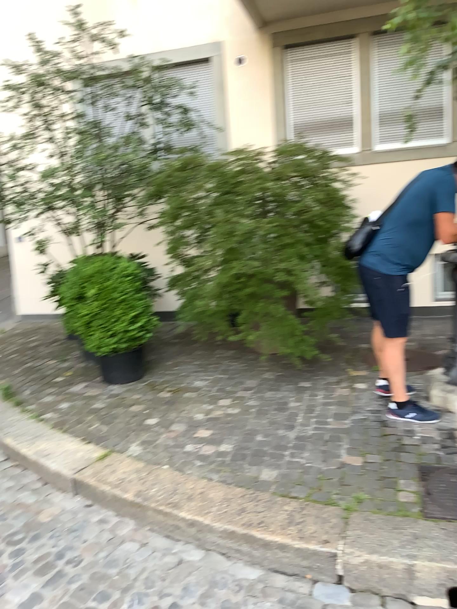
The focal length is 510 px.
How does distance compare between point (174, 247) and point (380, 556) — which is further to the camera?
point (174, 247)

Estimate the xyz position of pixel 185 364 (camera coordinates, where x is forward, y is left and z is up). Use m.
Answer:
(4.64, 0.40, -0.56)

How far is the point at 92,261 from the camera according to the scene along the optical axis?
4.20 m

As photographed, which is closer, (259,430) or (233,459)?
(233,459)

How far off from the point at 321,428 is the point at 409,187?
1.54 metres

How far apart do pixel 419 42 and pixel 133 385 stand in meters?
3.10

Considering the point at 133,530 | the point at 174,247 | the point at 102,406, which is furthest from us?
the point at 174,247

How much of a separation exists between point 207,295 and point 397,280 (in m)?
1.77

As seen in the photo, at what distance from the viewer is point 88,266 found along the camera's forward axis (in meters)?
4.11

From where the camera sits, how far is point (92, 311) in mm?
4020

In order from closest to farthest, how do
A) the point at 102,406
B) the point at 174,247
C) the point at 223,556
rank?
the point at 223,556
the point at 102,406
the point at 174,247

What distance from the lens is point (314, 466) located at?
2.72m

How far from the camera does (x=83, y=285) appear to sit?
406cm

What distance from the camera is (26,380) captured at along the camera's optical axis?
458cm

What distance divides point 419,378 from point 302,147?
210 cm

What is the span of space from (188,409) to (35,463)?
105 cm

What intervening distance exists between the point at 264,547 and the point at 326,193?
2817mm

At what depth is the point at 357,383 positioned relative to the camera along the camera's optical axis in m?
3.84

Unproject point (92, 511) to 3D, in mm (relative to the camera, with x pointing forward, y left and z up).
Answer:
(2691, 723, -1105)

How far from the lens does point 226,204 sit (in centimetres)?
402

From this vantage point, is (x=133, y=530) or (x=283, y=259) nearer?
(x=133, y=530)

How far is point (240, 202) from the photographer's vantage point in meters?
3.96

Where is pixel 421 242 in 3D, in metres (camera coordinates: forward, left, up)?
(2.90, -1.09, 0.34)
